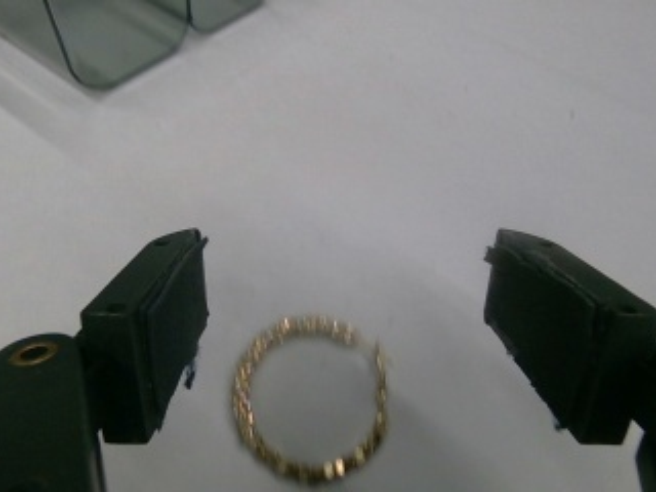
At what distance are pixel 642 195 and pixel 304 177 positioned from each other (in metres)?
0.146

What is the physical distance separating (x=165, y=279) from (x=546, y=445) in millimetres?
117

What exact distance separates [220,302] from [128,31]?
0.117 m

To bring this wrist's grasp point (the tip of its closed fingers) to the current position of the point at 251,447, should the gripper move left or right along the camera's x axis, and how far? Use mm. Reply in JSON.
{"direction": "left", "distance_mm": 25}

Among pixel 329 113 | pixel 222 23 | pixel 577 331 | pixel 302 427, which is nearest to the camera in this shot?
pixel 577 331

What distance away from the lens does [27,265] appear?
13.3 centimetres

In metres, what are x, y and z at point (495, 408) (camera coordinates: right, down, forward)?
(0.049, 0.048, 0.132)

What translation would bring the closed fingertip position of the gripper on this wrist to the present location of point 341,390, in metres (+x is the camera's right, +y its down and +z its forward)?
(-0.001, 0.033, 0.015)

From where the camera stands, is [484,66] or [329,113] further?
[484,66]

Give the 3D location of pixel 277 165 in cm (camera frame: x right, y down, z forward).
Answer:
(-2.0, -3.1, 17.1)

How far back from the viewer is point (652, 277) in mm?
171

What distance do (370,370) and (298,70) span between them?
14.1 cm

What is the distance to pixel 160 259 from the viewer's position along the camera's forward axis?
0.083m

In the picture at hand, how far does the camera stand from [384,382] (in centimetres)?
13.1

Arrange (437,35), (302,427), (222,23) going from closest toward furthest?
(302,427) < (222,23) < (437,35)

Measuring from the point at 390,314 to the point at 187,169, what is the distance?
9.0 centimetres

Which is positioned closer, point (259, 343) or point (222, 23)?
point (259, 343)

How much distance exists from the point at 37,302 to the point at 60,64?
0.326ft

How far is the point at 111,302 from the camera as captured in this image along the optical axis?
0.225ft

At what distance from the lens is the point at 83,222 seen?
0.472ft

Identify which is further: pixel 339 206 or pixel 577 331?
pixel 339 206

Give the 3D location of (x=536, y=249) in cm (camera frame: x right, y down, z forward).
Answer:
(4.1, 0.1, 9.0)

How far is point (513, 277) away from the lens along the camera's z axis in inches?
3.54

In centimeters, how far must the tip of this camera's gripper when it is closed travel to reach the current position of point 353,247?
4.4

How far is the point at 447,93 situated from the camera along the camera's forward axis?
21.3 centimetres

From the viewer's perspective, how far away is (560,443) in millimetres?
130

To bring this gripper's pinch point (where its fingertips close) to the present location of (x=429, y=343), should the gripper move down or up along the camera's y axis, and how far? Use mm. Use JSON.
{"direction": "down", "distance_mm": 22}
